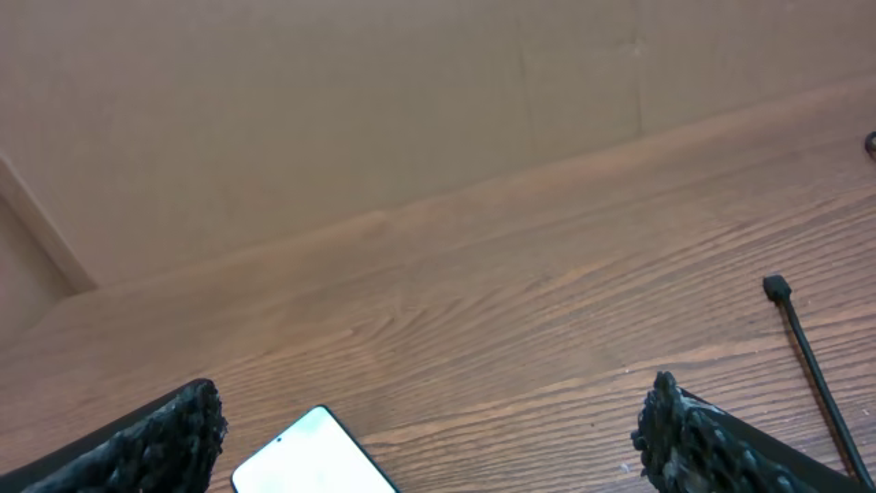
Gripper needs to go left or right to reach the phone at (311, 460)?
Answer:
Left.
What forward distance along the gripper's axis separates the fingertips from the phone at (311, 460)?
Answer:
12.2 cm.
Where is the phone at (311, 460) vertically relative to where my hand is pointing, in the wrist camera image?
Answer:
17.3 cm down.
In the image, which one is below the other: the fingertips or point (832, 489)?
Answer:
Point (832, 489).
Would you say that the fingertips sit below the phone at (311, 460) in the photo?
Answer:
No.
